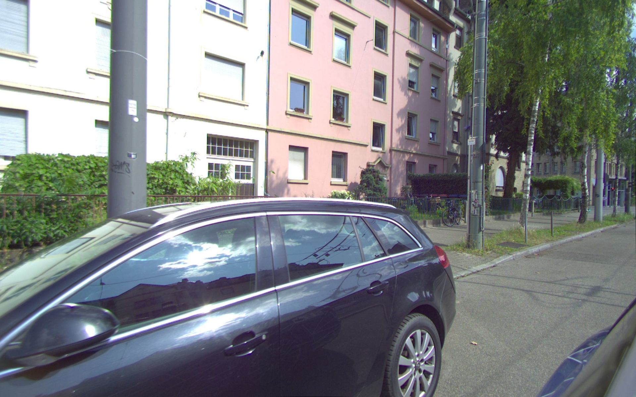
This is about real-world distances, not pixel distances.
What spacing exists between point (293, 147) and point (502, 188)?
20029 millimetres

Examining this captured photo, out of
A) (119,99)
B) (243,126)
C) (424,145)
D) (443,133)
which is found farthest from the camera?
(443,133)

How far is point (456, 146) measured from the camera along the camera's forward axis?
2637 centimetres

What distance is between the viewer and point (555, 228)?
13668 mm

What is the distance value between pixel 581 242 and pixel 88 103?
17163 millimetres

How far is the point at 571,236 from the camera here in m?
11.9

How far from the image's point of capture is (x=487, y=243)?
28.8ft

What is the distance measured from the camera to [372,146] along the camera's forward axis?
65.6ft

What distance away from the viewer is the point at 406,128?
21973mm

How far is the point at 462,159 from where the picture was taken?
27.2 meters

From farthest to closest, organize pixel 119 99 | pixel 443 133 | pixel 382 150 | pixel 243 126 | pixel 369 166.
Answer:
pixel 443 133 → pixel 382 150 → pixel 369 166 → pixel 243 126 → pixel 119 99

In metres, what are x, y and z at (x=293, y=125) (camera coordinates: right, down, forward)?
(-0.98, -3.26, 16.07)

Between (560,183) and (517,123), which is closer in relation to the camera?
(517,123)

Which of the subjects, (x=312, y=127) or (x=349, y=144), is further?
(x=349, y=144)

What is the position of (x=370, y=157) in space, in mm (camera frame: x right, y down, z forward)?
(3429, -2154, 19894)

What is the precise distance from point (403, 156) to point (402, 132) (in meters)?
1.52

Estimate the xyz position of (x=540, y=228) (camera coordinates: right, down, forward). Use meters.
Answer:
(9.27, 1.31, 13.43)

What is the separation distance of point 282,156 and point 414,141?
36.2 feet

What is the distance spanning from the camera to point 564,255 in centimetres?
864

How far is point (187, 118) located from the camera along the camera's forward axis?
504 inches

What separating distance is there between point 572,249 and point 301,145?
11.3m

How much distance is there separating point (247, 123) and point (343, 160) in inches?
250

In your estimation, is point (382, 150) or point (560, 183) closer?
point (382, 150)
